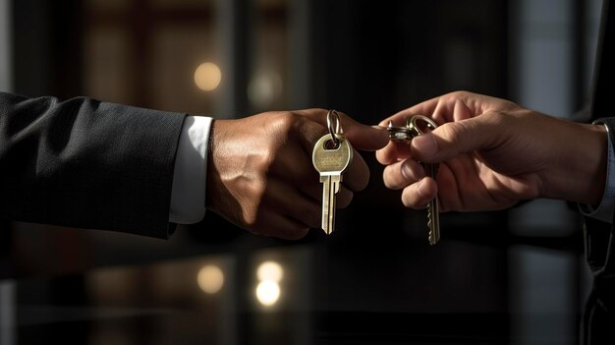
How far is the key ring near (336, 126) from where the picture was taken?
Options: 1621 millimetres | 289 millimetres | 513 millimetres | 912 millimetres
912 millimetres

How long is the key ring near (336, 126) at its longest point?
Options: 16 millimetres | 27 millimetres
27 millimetres

